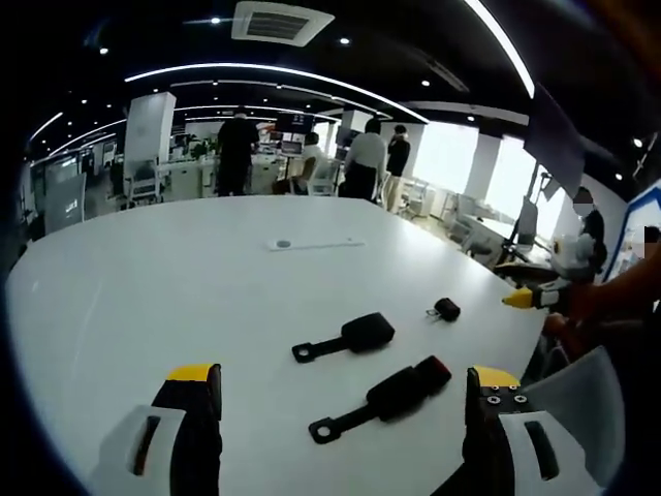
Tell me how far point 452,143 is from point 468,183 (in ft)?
3.401

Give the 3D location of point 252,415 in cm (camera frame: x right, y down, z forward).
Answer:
(-10.1, 17.3, 18.9)

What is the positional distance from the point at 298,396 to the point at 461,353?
28.9cm

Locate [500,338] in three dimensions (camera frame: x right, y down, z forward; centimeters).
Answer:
(36.3, 17.2, 38.3)

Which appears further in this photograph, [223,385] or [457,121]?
[457,121]

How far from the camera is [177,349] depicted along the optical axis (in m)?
0.227

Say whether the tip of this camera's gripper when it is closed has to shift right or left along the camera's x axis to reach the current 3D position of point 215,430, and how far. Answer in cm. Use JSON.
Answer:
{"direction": "left", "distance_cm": 4.9}

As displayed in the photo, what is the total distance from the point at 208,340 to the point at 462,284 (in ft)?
2.070

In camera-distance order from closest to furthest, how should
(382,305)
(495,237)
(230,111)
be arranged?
(382,305), (495,237), (230,111)

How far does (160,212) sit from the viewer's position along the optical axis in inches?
24.08

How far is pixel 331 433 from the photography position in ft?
0.622

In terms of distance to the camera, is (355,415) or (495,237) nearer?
(355,415)

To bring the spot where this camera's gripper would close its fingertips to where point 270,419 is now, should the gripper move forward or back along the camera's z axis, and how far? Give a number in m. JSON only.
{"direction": "forward", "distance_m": 0.076}

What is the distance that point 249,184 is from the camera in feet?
8.165

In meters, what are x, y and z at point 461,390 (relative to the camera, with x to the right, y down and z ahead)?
(0.186, 0.197, 0.261)

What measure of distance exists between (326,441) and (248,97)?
6.590 metres

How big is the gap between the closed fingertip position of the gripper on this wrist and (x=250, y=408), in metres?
0.174

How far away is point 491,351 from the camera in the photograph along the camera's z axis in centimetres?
34.2

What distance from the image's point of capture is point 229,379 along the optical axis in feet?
0.724

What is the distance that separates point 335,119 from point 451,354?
6.234m

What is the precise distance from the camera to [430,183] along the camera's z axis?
430.9 cm

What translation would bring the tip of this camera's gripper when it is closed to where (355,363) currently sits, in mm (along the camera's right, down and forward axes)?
(17, 84, 174)

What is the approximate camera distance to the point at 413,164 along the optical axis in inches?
193.82

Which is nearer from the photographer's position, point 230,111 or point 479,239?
point 479,239

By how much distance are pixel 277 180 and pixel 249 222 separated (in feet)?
7.961

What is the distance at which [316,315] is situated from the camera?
0.361 m

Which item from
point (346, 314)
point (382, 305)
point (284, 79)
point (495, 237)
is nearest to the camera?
point (346, 314)
